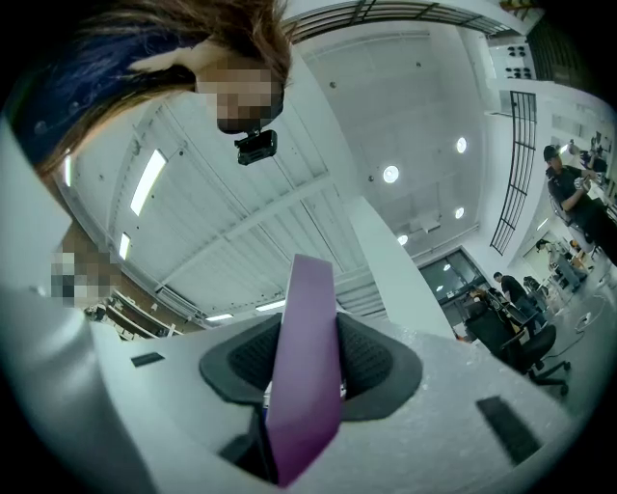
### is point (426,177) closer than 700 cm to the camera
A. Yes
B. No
A

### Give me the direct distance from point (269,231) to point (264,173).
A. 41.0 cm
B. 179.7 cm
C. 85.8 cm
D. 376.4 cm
C

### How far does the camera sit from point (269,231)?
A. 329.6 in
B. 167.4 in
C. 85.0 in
C

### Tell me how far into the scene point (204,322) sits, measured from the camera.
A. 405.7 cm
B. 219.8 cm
A

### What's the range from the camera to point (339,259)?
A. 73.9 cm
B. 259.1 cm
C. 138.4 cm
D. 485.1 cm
B

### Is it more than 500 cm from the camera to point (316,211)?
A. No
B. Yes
A

